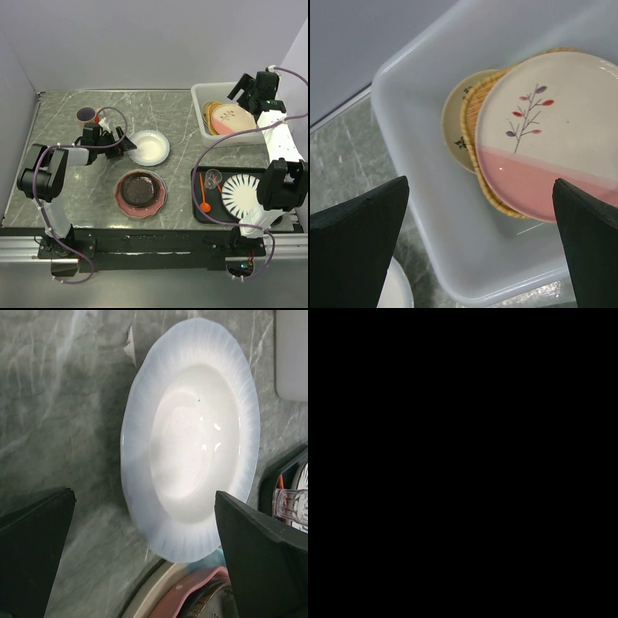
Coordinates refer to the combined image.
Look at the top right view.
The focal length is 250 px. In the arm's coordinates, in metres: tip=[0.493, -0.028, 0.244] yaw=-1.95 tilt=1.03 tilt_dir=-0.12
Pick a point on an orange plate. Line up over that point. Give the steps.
Orange plate: pixel (472, 125)
Going straight down, the gripper lands at: (541, 180)
Error right in the picture ≈ -0.092 m
Error up in the picture ≈ 0.075 m
Picture right, in the arm's axes = (cos(yaw), sin(yaw)) = (cos(-1.95), sin(-1.95)) = (-0.370, -0.929)
Picture up, in the arm's axes = (-sin(yaw), cos(yaw)) = (0.929, -0.370)
Move = error right × picture right + error up × picture up = -0.092 × (-0.370, -0.929) + 0.075 × (0.929, -0.370) = (0.104, 0.058) m
Goal = tip + move = (0.493, -0.028) + (0.104, 0.058) = (0.597, 0.030) m
Distance to move = √(0.104² + 0.058²) = 0.119 m
Lined up to begin with (within 0.02 m)? 0.119 ≥ 0.02, so no
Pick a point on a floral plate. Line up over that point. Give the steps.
Floral plate: pixel (566, 122)
Going straight down, the gripper lands at: (541, 180)
Error right in the picture ≈ 0.032 m
Error up in the picture ≈ 0.071 m
Picture right, in the arm's axes = (cos(yaw), sin(yaw)) = (cos(-1.95), sin(-1.95)) = (-0.370, -0.929)
Picture up, in the arm's axes = (-sin(yaw), cos(yaw)) = (0.929, -0.370)
Move = error right × picture right + error up × picture up = 0.032 × (-0.370, -0.929) + 0.071 × (0.929, -0.370) = (0.054, -0.056) m
Goal = tip + move = (0.493, -0.028) + (0.054, -0.056) = (0.547, -0.084) m
Distance to move = √(0.054² + (-0.056)²) = 0.078 m
Lined up to begin with (within 0.02 m)? 0.078 ≥ 0.02, so no
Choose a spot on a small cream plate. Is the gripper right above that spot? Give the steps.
Small cream plate: pixel (453, 119)
Going straight down, the gripper lands at: (541, 180)
Error right in the picture ≈ -0.123 m
Error up in the picture ≈ 0.087 m
Picture right, in the arm's axes = (cos(yaw), sin(yaw)) = (cos(-1.95), sin(-1.95)) = (-0.370, -0.929)
Picture up, in the arm's axes = (-sin(yaw), cos(yaw)) = (0.929, -0.370)
Move = error right × picture right + error up × picture up = -0.123 × (-0.370, -0.929) + 0.087 × (0.929, -0.370) = (0.126, 0.082) m
Goal = tip + move = (0.493, -0.028) + (0.126, 0.082) = (0.619, 0.054) m
Distance to move = √(0.126² + 0.082²) = 0.150 m
Lined up (within 0.02 m)? 0.150 ≥ 0.02, so no
